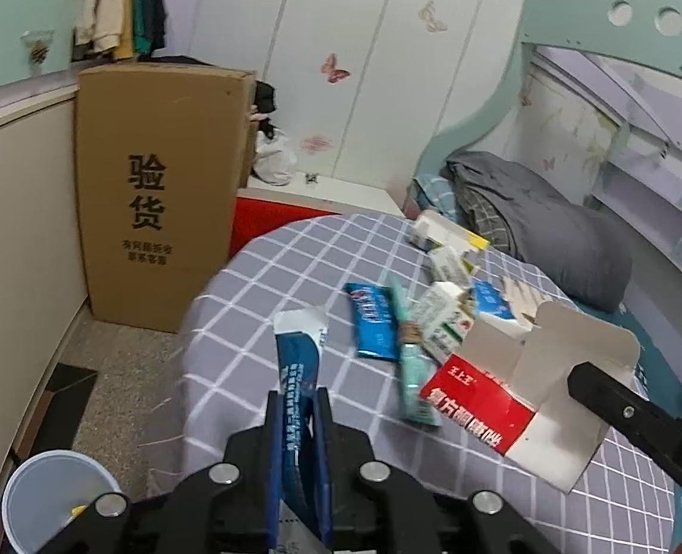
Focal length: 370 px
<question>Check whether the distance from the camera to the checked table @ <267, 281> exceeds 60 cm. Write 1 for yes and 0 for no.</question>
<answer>0</answer>
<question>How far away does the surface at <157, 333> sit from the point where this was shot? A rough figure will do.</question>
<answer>110 cm</answer>
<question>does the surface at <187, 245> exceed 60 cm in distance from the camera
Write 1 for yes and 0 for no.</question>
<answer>1</answer>
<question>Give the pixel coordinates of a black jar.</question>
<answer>I don't see any black jar in this image.</answer>
